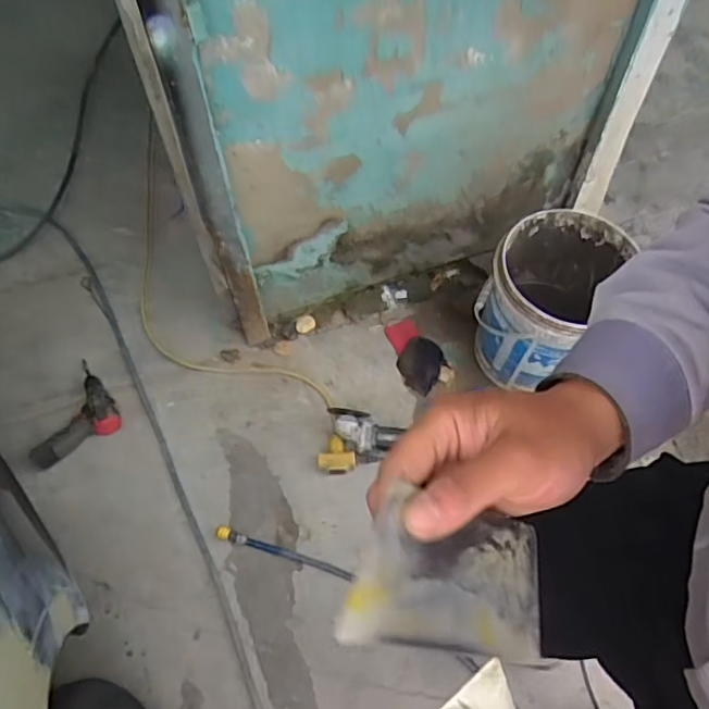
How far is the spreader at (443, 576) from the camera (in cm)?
31.0
